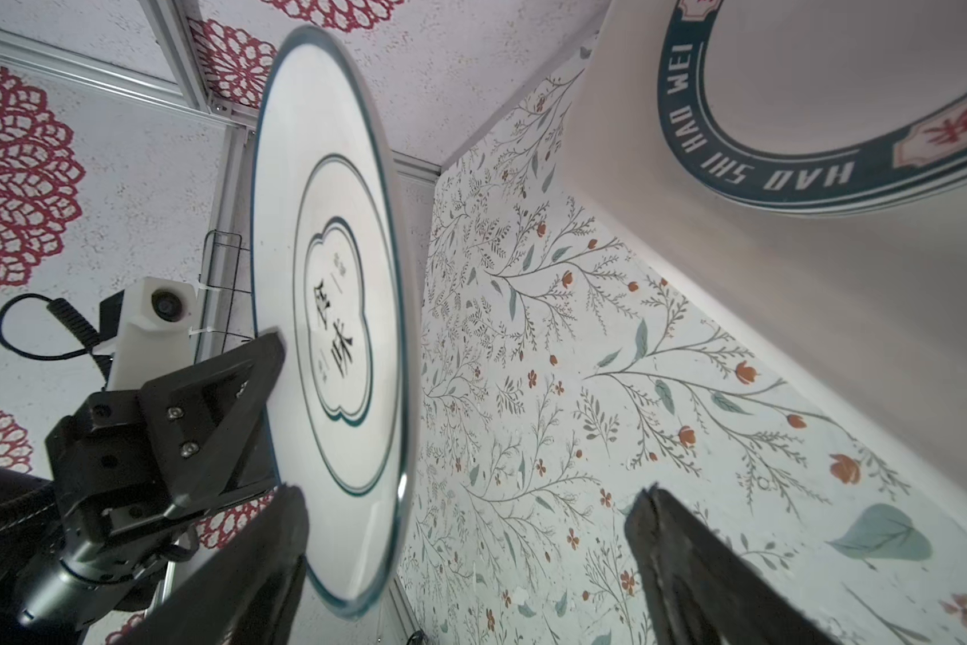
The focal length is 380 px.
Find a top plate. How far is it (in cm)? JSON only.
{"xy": [333, 288], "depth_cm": 15.4}
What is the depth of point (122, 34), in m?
0.529
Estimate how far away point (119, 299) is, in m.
0.228
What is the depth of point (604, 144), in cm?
27.7
